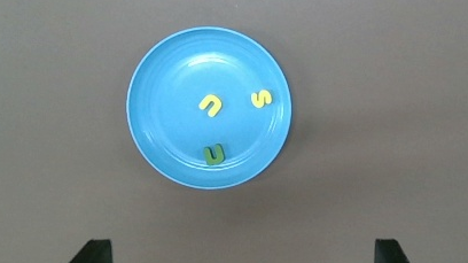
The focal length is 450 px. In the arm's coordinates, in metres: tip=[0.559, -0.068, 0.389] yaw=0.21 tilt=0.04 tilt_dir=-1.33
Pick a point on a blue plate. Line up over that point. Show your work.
Blue plate: at (204, 144)
Spot straight below the gripper: (264, 92)
Error right in the picture ≈ -0.076 m
Error up in the picture ≈ -0.064 m
Picture right, in the arm's axes = (cos(yaw), sin(yaw)) = (cos(0.21), sin(0.21)) = (0.978, 0.208)
Picture up, in the arm's axes = (-sin(yaw), cos(yaw)) = (-0.208, 0.978)
Move = error right × picture right + error up × picture up = -0.076 × (0.978, 0.208) + (-0.064) × (-0.208, 0.978) = (-0.061, -0.078) m
Target = tip + move = (0.559, -0.068) + (-0.061, -0.078) = (0.498, -0.146) m
Distance to move = √((-0.061)² + (-0.078)²) = 0.099 m
Lined up to begin with (within 0.02 m)? 0.099 ≥ 0.02, so no
